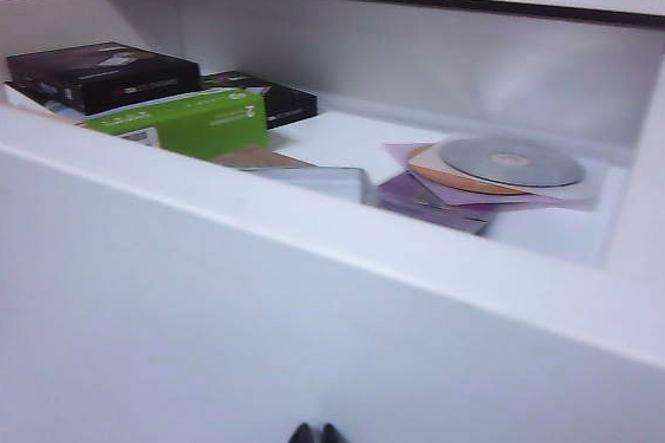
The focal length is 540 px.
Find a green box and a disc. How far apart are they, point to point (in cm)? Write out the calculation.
Green box: at (208, 123), depth: about 41.3 cm
Disc: at (496, 158), depth: about 43.4 cm
Offset in the image plane: about 22.8 cm
Depth offset = 43.4 - 41.3 = 2.1 cm
Distance = sqrt(offset in the image plane^2 + depth offset^2) = sqrt(22.8^2 + 2.1^2) = 22.9 cm
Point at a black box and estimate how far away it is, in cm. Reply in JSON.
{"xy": [95, 78], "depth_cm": 39.0}
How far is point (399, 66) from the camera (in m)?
0.502
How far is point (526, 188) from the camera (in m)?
0.394
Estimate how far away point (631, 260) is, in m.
0.130
